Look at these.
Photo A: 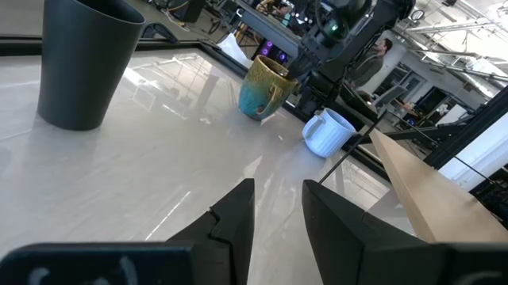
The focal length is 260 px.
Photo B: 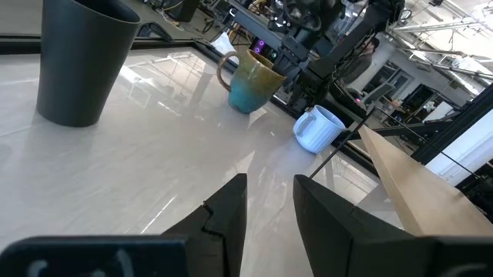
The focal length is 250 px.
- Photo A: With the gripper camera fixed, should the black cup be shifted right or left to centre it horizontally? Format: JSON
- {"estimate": "right"}
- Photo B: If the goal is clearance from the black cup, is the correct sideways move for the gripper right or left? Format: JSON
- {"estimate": "right"}
